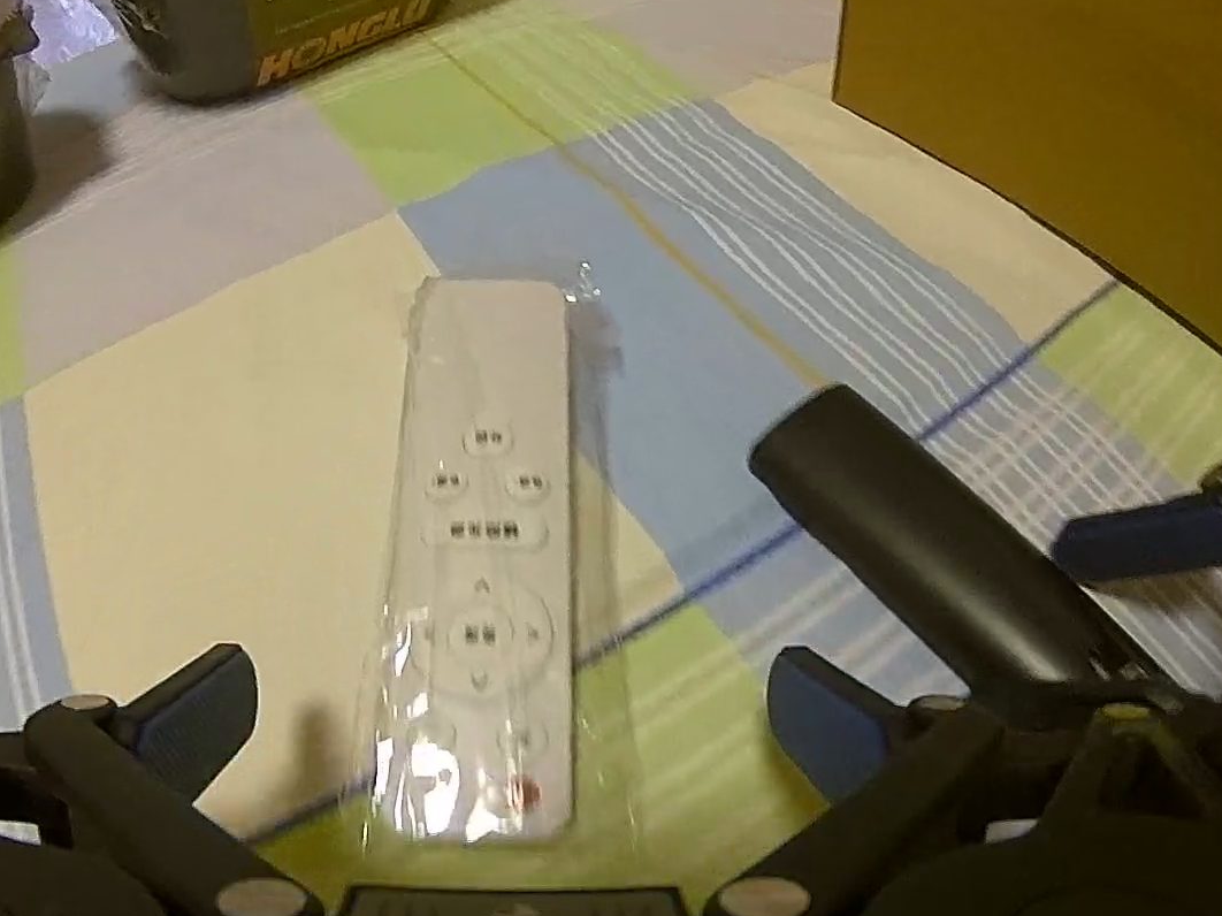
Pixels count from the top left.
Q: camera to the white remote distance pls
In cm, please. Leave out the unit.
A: 19.4
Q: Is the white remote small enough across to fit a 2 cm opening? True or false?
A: False
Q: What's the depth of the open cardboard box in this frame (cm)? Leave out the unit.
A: 20.8
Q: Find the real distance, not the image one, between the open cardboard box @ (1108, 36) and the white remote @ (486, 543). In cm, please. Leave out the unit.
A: 25.5
